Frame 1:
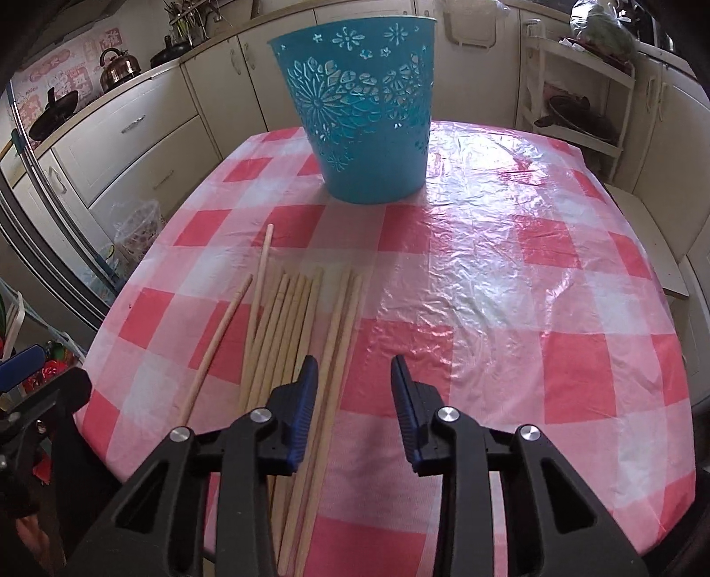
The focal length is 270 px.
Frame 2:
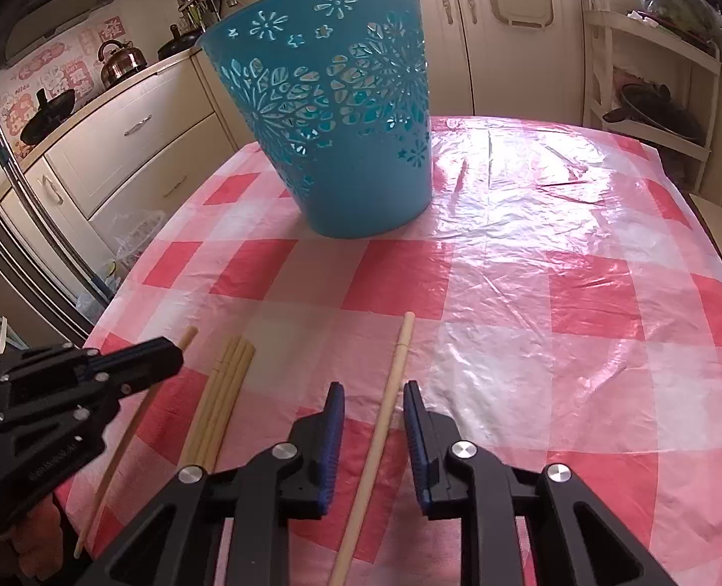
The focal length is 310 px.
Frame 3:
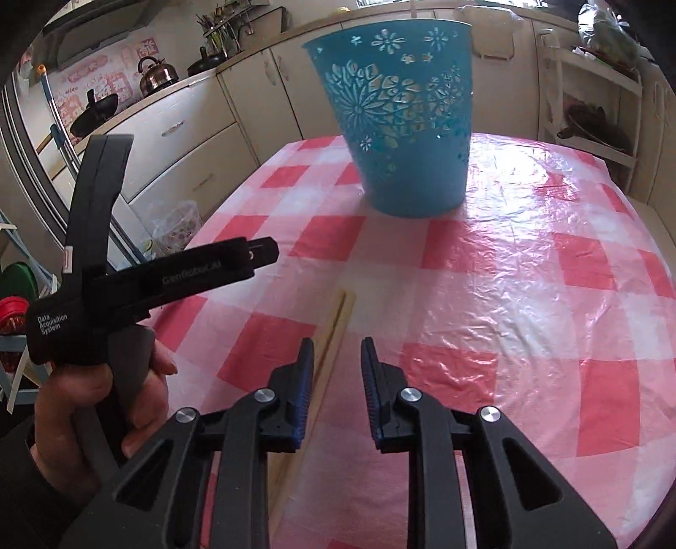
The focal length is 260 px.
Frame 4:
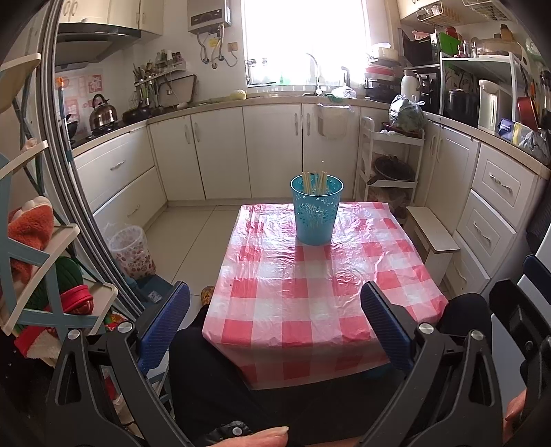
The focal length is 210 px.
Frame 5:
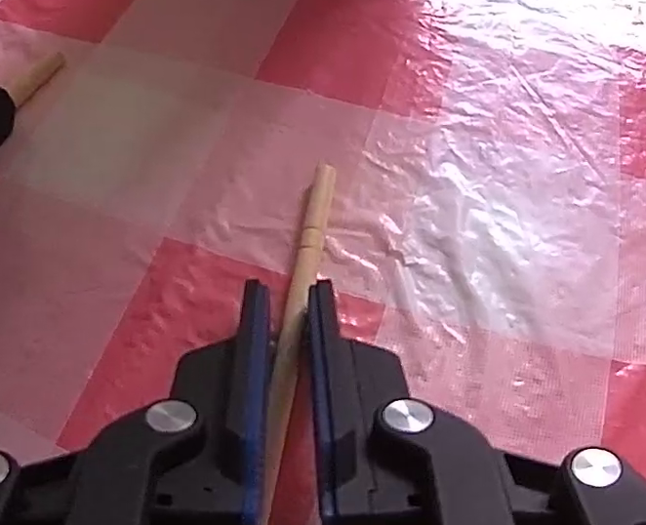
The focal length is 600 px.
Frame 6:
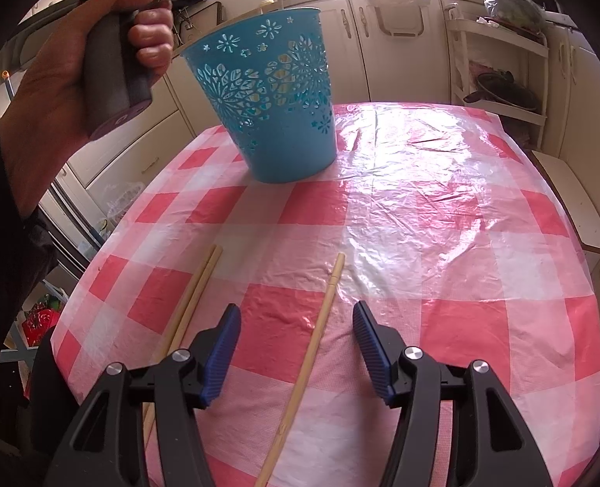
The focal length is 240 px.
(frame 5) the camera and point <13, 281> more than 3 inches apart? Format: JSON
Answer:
{"answer": true}
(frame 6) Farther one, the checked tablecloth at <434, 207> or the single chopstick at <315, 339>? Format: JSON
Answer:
{"answer": "checked tablecloth"}
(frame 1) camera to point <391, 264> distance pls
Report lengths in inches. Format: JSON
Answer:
{"answer_in": 7.4}
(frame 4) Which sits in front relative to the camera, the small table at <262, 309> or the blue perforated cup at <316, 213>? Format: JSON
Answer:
{"answer": "small table"}
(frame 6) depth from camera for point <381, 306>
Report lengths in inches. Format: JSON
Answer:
{"answer_in": 4.9}
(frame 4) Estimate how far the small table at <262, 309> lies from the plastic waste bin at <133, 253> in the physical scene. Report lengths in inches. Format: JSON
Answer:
{"answer_in": 33.2}
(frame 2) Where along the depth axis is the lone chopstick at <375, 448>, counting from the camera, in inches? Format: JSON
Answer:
{"answer_in": 4.5}
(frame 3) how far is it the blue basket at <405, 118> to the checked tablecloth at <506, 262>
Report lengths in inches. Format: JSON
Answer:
{"answer_in": 4.7}
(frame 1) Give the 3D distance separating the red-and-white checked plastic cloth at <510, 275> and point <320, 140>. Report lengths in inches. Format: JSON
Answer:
{"answer_in": 6.9}
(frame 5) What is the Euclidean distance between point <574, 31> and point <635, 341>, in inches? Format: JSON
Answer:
{"answer_in": 4.4}
